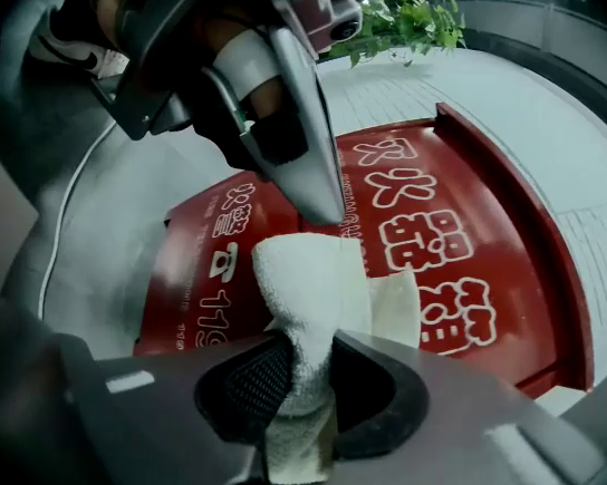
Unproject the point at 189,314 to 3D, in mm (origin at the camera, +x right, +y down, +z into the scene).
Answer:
(-136, 84, 170)

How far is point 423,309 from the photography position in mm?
93

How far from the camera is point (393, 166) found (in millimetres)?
155

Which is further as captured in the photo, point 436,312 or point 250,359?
point 436,312

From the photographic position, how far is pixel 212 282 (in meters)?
0.177

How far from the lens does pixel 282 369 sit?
80 mm

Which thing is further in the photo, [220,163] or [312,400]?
[220,163]

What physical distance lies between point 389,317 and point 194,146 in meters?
0.641

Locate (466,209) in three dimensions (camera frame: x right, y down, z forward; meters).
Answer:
(0.140, -0.030, 0.107)

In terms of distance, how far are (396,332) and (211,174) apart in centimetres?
62.5

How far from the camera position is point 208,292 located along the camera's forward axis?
17.3cm

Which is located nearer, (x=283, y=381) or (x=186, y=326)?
(x=283, y=381)

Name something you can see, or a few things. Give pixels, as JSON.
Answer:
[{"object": "box", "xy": [513, 230]}]

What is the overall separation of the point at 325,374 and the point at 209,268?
17.1 centimetres

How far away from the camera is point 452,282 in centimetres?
9.1

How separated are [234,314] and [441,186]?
0.231 m

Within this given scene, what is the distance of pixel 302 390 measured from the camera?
0.081 meters

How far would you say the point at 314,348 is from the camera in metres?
0.086
